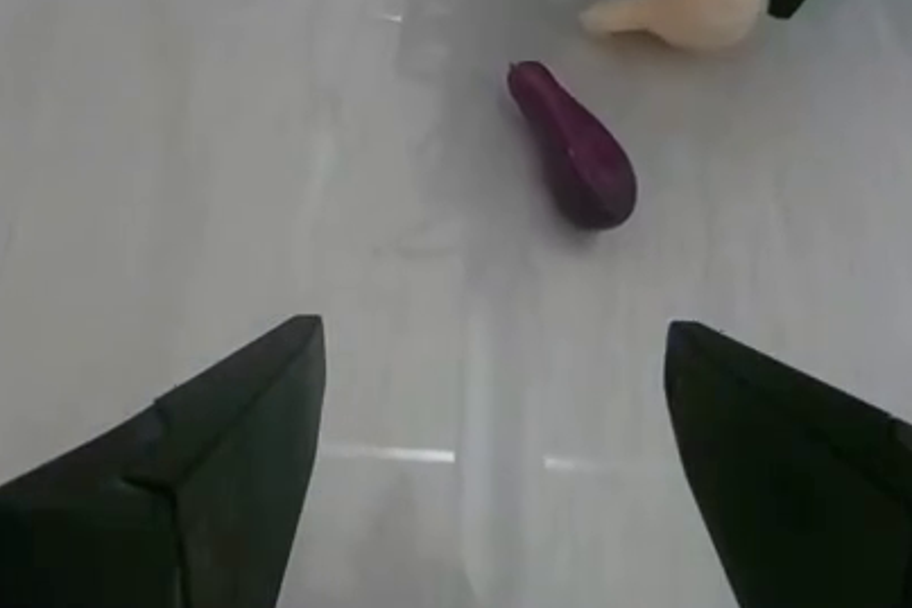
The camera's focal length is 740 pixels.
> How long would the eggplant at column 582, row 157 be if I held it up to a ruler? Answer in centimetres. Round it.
It comes to about 6 cm.
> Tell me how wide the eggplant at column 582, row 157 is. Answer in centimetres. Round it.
About 2 cm, judging by the image.
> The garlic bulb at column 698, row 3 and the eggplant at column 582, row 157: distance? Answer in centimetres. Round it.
It's about 8 cm.
